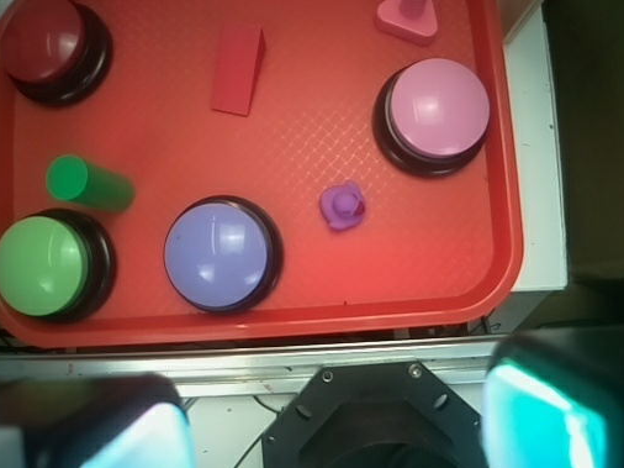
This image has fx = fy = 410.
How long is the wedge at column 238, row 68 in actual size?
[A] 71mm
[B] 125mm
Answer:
A
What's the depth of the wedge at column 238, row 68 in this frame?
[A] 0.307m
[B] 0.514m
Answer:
A
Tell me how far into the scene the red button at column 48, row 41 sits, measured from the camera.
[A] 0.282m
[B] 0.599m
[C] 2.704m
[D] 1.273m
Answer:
A
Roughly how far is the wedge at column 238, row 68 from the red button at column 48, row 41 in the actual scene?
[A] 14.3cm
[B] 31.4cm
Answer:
A
